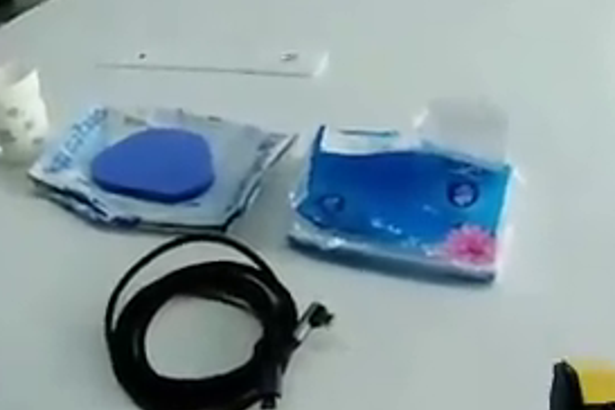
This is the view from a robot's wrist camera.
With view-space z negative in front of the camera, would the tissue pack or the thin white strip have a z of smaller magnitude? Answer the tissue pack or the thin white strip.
The tissue pack
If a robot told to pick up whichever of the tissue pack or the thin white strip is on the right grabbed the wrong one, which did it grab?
The thin white strip
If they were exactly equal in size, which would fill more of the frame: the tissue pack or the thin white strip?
The tissue pack
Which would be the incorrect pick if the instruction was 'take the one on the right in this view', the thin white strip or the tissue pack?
The thin white strip
